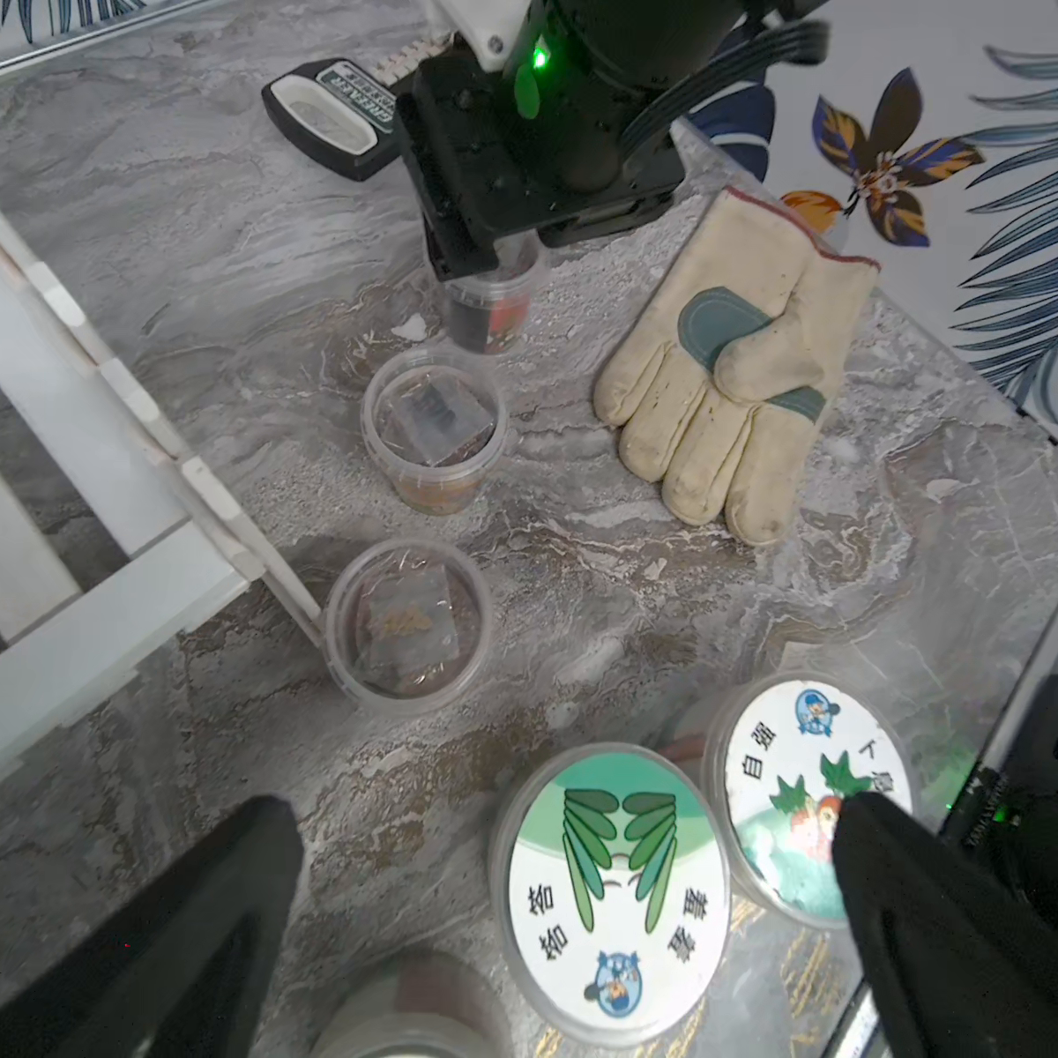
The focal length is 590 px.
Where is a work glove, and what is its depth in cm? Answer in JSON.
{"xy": [724, 376], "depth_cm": 37.1}
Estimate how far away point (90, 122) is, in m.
0.39
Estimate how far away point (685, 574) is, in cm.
34.0
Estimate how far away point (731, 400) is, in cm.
37.7
